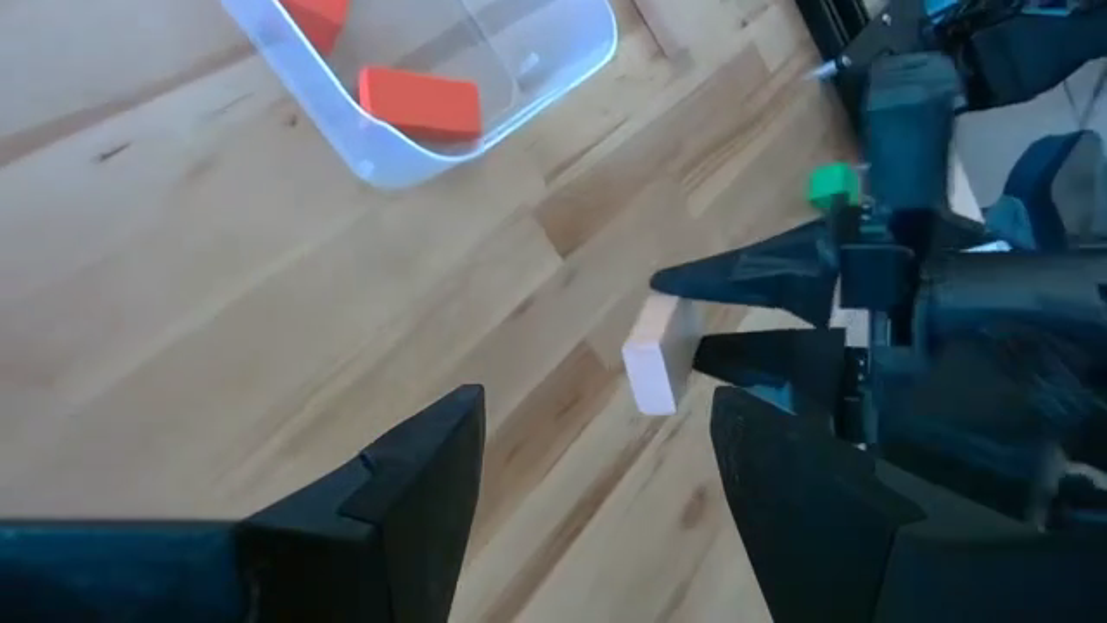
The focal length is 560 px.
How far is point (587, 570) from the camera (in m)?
0.339
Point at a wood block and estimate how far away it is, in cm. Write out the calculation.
Pixel: (428, 104)
Edge pixels: (360, 96), (479, 116)
Apparent size = sqrt((479 - 360)**2 + (116 - 96)**2) = 121 px
Real size ~ 6.2 cm
Distance = focal length * real size / apparent size = 560 * 6.2 / 121 = 28.7 cm
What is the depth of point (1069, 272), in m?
0.174
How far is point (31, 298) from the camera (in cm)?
21.4
